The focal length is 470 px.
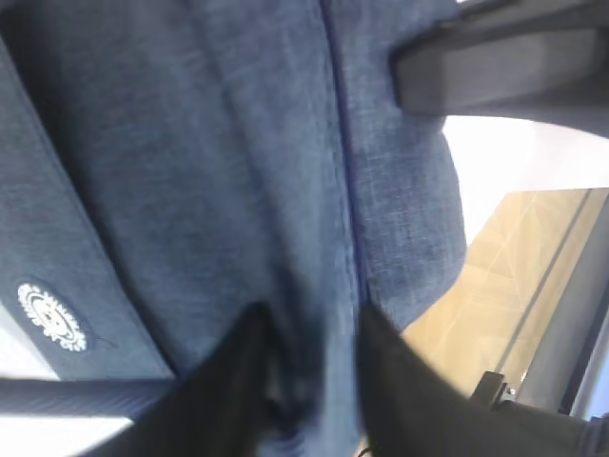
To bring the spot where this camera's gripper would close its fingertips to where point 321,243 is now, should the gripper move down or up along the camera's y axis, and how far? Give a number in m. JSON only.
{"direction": "up", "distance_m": 0.028}

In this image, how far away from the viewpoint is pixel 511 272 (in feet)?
6.312

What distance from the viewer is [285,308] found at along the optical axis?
0.356 feet

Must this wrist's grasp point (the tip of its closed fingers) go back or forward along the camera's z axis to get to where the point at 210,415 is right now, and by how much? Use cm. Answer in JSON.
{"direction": "back", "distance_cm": 4.8}

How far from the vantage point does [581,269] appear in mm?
2053

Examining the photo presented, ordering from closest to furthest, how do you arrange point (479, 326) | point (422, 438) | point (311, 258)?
point (422, 438), point (311, 258), point (479, 326)

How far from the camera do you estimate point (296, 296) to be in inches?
4.20

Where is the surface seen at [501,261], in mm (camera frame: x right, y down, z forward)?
(784, 192, 1871)

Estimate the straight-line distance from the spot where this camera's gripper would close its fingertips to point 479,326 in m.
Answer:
1.800

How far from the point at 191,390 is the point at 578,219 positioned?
2.459 metres

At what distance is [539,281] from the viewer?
6.861 ft

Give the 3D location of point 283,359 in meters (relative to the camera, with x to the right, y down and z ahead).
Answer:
(-0.005, 0.034, 0.109)

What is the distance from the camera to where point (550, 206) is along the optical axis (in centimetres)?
214.5

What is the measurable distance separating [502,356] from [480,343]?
17.8 centimetres

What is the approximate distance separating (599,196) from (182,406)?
249.9 centimetres

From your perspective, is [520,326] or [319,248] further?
[520,326]

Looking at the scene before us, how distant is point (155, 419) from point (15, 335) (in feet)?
0.683

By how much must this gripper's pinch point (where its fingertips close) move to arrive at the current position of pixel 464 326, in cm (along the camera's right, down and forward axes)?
(57.5, 37.2, 157.6)

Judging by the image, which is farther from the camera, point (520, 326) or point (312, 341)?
point (520, 326)

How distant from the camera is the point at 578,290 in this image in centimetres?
201.5

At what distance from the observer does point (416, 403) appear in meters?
0.075

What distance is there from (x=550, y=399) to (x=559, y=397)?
0.109 feet

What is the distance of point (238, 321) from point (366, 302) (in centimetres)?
3.5

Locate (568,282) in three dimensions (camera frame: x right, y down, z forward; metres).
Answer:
(1.173, 0.307, 2.099)

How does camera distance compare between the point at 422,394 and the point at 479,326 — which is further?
the point at 479,326

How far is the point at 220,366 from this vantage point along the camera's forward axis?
0.285 feet

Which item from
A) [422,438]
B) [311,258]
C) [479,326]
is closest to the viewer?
[422,438]
